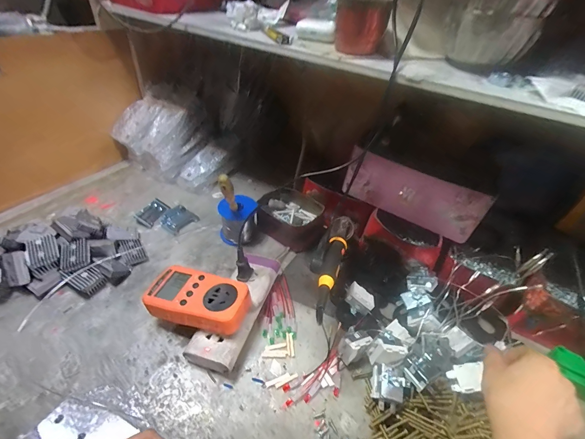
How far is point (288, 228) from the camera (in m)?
0.520
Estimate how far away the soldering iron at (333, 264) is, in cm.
38.7
